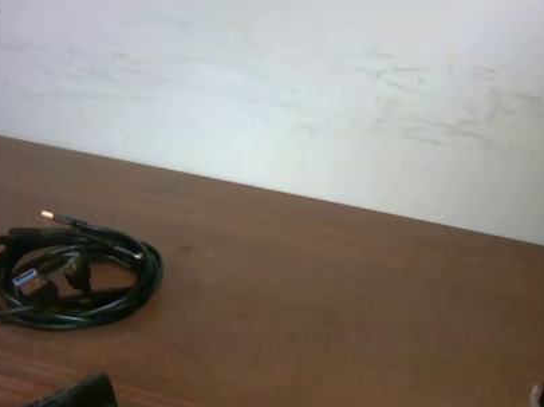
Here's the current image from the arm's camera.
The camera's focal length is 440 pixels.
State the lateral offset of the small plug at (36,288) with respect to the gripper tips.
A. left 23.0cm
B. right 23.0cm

A.

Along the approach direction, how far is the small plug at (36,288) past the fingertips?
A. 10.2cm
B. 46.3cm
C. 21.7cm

C.

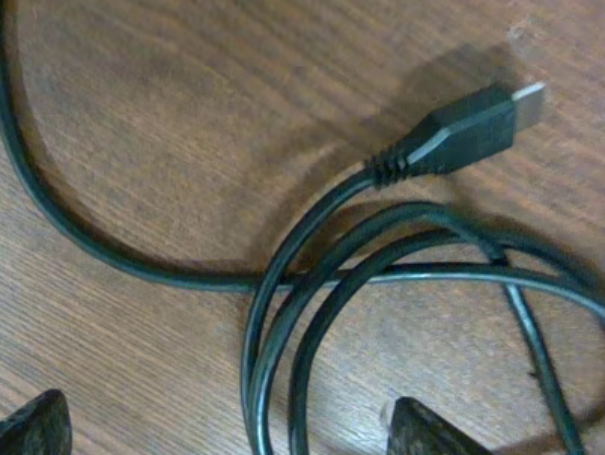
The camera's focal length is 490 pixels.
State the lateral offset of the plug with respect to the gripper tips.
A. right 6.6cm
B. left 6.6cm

A.

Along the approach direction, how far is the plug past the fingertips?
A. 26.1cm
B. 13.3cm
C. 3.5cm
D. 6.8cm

D.

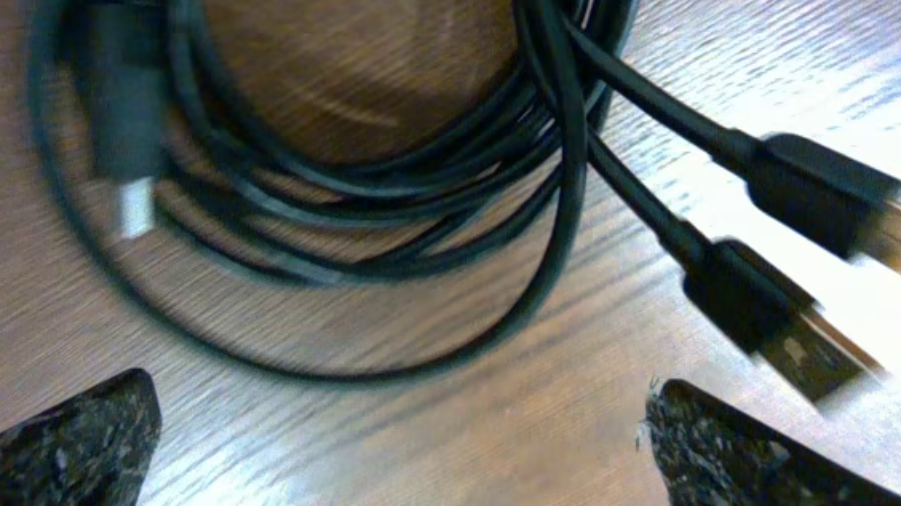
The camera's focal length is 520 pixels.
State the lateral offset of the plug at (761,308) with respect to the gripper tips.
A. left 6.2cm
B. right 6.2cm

B.

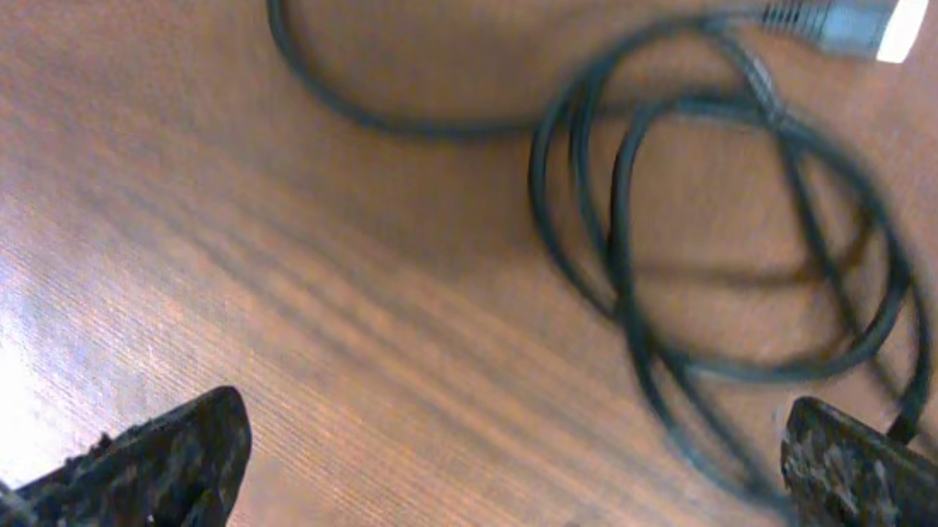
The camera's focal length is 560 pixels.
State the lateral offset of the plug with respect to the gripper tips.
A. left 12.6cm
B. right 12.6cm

B.

